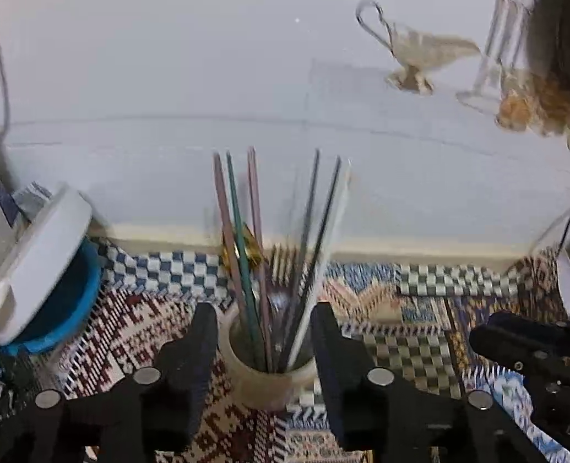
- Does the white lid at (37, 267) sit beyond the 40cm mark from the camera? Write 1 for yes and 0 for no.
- 0
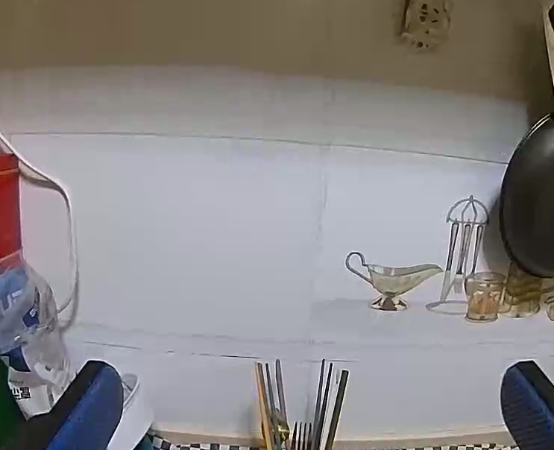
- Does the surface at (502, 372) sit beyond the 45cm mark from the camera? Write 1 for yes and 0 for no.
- 1
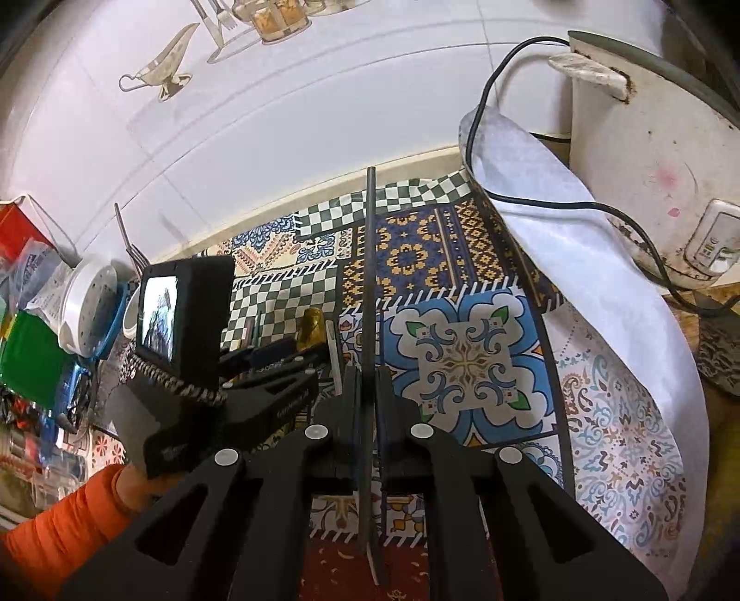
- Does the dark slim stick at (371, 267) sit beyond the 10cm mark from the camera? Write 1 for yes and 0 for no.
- 1
